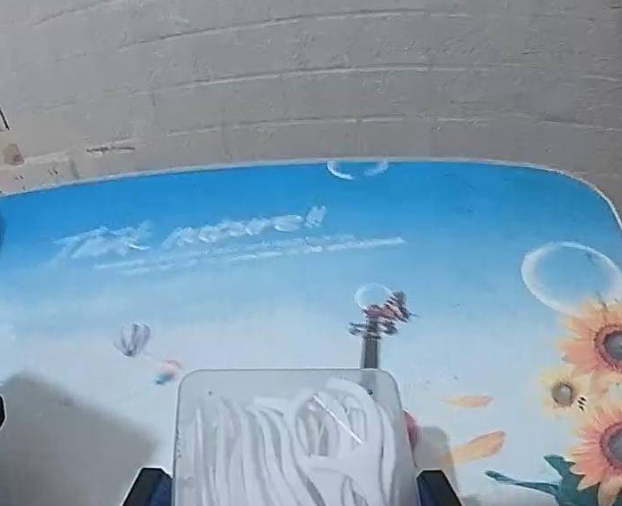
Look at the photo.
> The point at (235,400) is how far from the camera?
12.4 centimeters
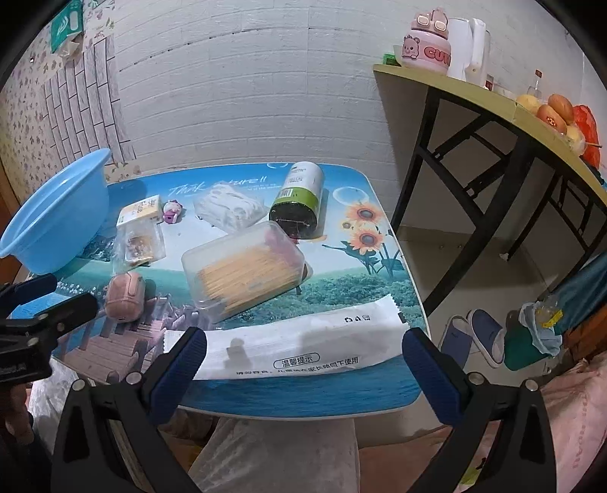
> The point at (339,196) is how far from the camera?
30.1 centimeters
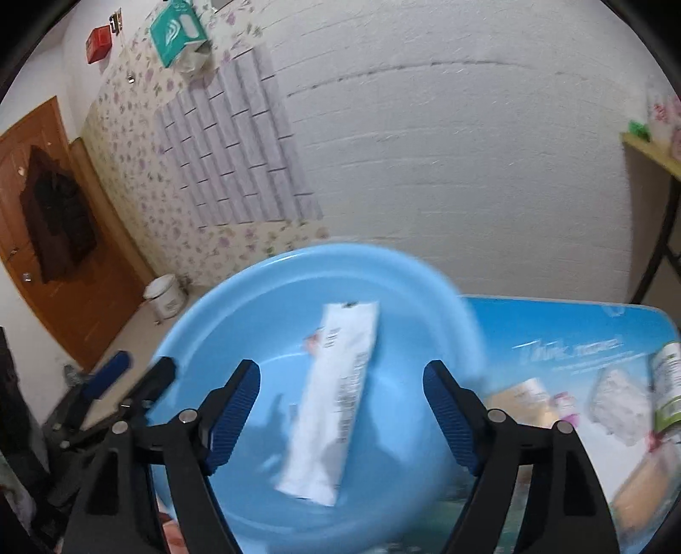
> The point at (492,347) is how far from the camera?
22.6 centimeters
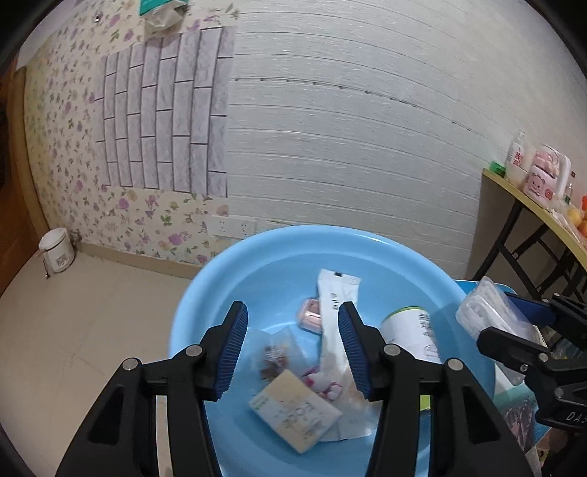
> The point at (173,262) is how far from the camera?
97.6 centimeters
